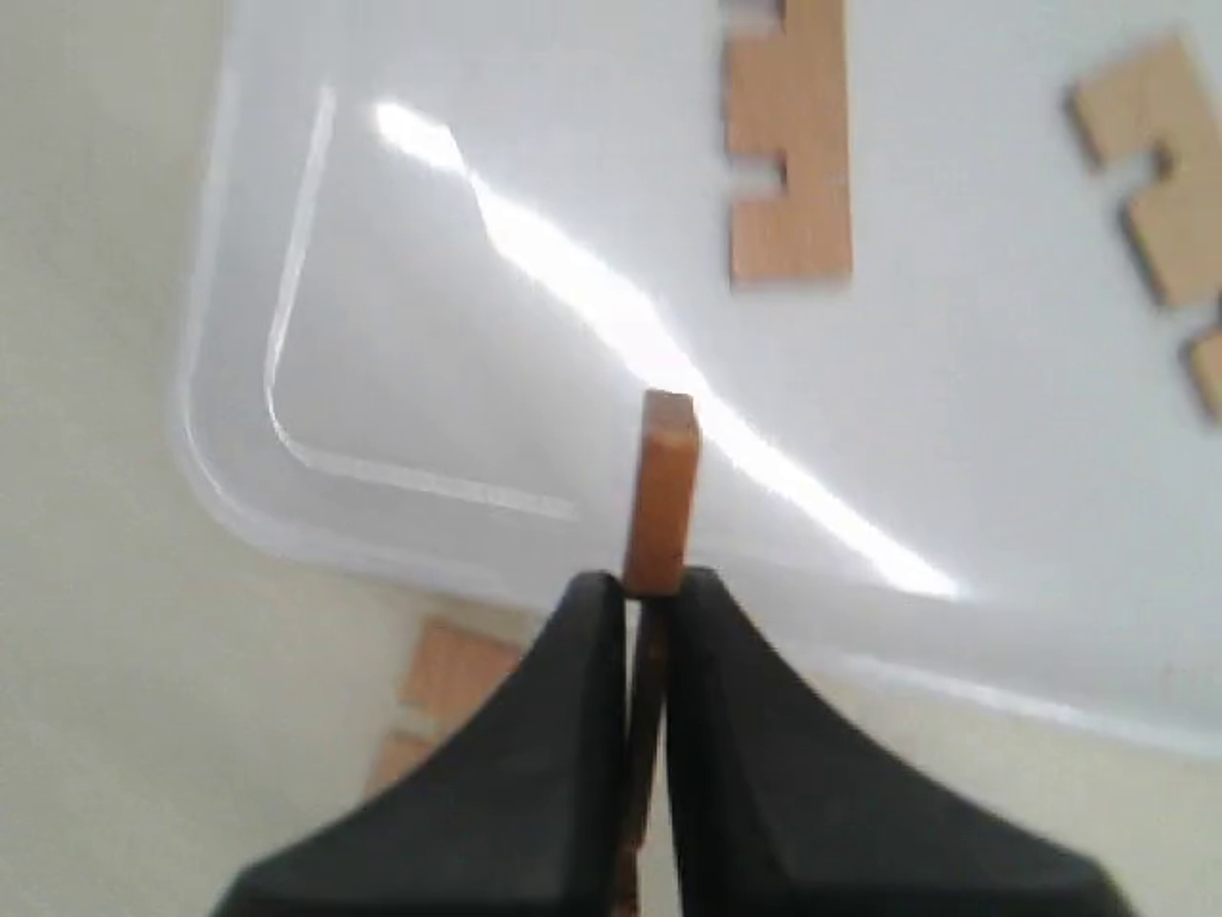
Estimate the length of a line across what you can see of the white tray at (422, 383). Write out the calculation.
Real span ≈ 22.2 cm
Edges: (176, 379), (1184, 379)
Span in pixels = 1184 - 176 = 1008 px
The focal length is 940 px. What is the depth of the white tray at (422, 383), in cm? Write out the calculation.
Depth = focal length × real span / span in pixels = 940 × 22.2 / 1008 = 20.7 cm
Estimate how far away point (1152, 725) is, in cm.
20.9
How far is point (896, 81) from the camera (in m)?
0.208
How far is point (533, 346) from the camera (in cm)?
20.9
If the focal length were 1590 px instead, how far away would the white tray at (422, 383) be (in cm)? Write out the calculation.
Depth = focal length × real span / span in pixels = 1590 × 22.2 / 1008 = 35.0 cm
